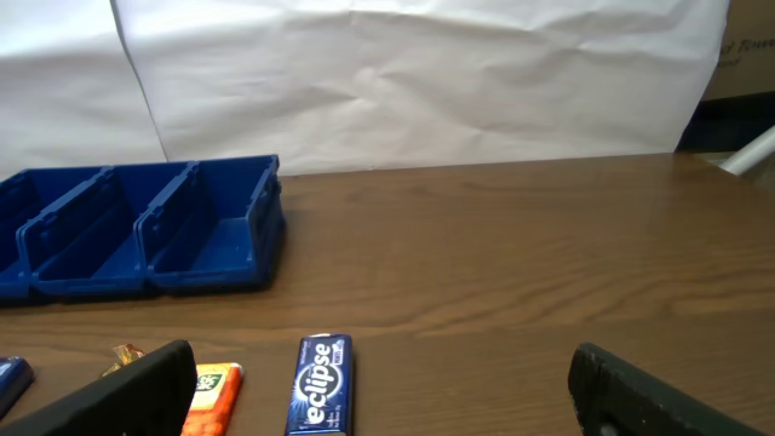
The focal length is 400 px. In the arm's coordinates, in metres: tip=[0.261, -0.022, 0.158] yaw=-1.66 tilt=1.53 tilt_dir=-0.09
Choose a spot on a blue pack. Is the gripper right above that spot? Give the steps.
Blue pack: pixel (322, 382)
Going straight down, the gripper lands: below the image
Error right in the image ~ -0.051 m
Error up in the image ~ 0.101 m
Image right, in the arm's axes = (cos(yaw), sin(yaw)) = (cos(-1.66), sin(-1.66)) = (-0.089, -0.996)
Image up, in the arm's axes = (-sin(yaw), cos(yaw)) = (0.996, -0.089)
Move = error right * image right + error up * image up = -0.051 * (-0.089, -0.996) + 0.101 * (0.996, -0.089) = (0.105, 0.042) m
Target = tip + move = (0.261, -0.022) + (0.105, 0.042) = (0.366, 0.020) m
Length of the move = sqrt(0.105**2 + 0.042**2) = 0.113 m
Lined up (within 0.02 m)? 0.113 >= 0.02, so no
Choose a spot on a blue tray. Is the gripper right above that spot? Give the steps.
Blue tray: pixel (144, 236)
Going straight down, the gripper lands: below the image
Error right in the image ~ -0.224 m
Error up in the image ~ 0.221 m
Image right, in the arm's axes = (cos(yaw), sin(yaw)) = (cos(-1.66), sin(-1.66)) = (-0.089, -0.996)
Image up, in the arm's axes = (-sin(yaw), cos(yaw)) = (0.996, -0.089)
Move = error right * image right + error up * image up = -0.224 * (-0.089, -0.996) + 0.221 * (0.996, -0.089) = (0.240, 0.203) m
Target = tip + move = (0.261, -0.022) + (0.240, 0.203) = (0.501, 0.181) m
Length of the move = sqrt(0.240**2 + 0.203**2) = 0.314 m
Lined up (within 0.02 m)? 0.314 >= 0.02, so no
